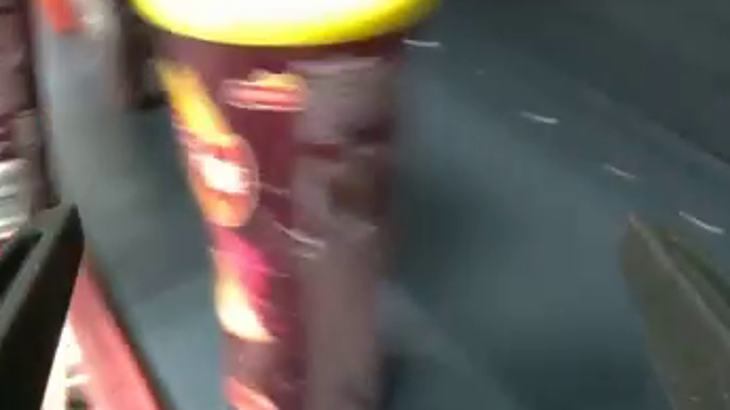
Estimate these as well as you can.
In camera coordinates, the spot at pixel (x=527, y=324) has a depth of 366 millimetres.
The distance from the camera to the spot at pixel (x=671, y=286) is 106 millimetres.
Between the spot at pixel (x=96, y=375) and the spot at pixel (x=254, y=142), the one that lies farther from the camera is the spot at pixel (x=96, y=375).
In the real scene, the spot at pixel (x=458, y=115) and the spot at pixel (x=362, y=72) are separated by 320 millimetres, point to point.
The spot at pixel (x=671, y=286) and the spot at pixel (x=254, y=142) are 120 millimetres apart.
